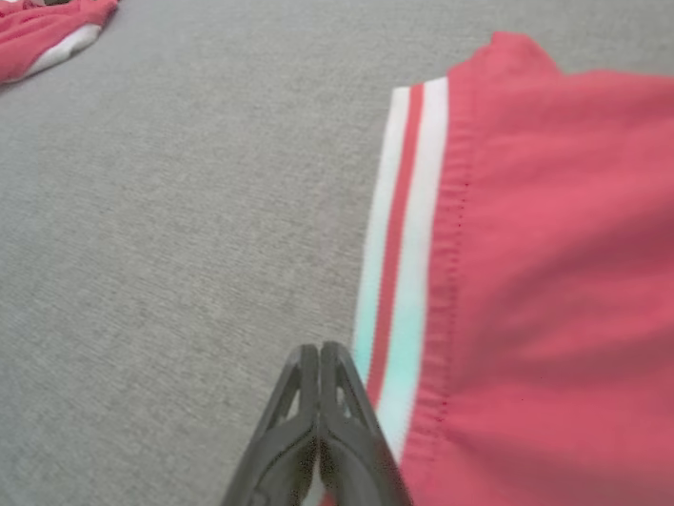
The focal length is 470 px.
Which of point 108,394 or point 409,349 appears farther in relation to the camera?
point 108,394

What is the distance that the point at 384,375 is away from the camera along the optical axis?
96 mm

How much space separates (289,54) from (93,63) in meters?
0.160

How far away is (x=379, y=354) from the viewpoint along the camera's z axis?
10.1cm

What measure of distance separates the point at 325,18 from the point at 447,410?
0.767 ft

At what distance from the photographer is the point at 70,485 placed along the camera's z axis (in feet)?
0.385

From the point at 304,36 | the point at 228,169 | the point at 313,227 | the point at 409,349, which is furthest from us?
the point at 304,36

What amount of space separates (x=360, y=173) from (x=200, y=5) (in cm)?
26.3

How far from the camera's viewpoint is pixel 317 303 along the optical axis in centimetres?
13.1

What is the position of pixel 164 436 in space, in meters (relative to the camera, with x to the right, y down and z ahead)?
(-0.046, 0.049, 0.118)

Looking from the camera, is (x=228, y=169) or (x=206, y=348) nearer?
(x=206, y=348)

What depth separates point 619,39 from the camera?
18.3 cm

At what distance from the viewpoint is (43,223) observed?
0.199m

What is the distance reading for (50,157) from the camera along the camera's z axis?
9.33 inches

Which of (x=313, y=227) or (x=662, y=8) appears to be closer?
(x=313, y=227)

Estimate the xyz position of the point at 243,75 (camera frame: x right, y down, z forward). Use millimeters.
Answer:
(-46, -85, 240)

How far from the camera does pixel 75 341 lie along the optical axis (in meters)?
0.149

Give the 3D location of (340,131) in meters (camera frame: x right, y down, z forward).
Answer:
(0.001, -0.044, 0.183)

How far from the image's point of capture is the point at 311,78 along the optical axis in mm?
218

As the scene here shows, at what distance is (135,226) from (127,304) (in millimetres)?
38

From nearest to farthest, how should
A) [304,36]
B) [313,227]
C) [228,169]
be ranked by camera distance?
[313,227], [228,169], [304,36]

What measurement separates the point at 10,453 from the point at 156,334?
0.057 meters

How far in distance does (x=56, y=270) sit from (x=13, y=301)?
2.0 centimetres
